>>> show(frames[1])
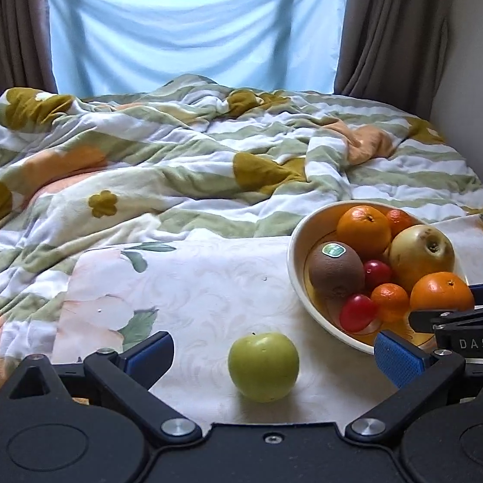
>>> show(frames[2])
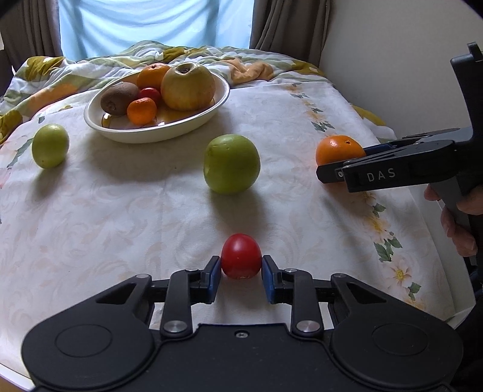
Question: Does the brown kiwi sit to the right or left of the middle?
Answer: Left.

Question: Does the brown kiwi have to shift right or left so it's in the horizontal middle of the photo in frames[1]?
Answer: Left.

